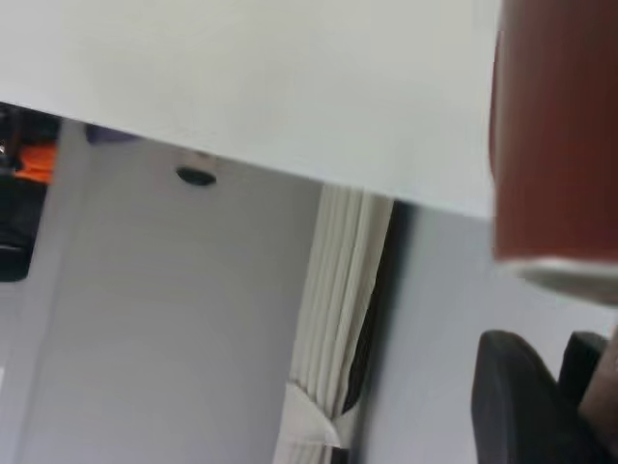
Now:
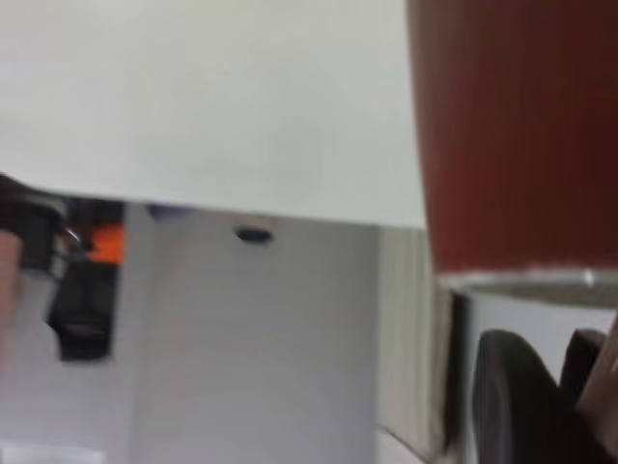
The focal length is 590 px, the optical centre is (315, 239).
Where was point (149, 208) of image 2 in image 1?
[86, 133]
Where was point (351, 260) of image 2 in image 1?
[289, 215]
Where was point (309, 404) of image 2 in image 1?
[227, 351]
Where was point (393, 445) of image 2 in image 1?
[304, 398]
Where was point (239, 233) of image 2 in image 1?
[180, 171]
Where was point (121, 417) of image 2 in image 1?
[31, 341]
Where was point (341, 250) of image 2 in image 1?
[281, 204]
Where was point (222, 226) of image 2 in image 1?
[162, 162]
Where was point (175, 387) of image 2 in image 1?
[92, 318]
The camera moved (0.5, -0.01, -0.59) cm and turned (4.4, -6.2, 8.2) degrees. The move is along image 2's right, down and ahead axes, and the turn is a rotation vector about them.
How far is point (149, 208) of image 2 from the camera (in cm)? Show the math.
Same point in image 1: (86, 133)
Lens distortion: small
With the camera's turn undone = (86, 133) rotated by (-4.4, 6.2, -8.2) degrees = (149, 210)
Parallax in y = 210 - 208 = 2 px, too small to triangulate
Depth by eye: about 116.1 cm
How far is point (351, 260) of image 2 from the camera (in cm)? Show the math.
Same point in image 1: (289, 215)
Lens distortion: small
With the camera's turn undone = (289, 215) rotated by (-4.4, 6.2, -8.2) degrees = (353, 260)
Parallax in x = 353 - 351 = 2 px, too small to triangulate
Depth by eye: about 115.5 cm
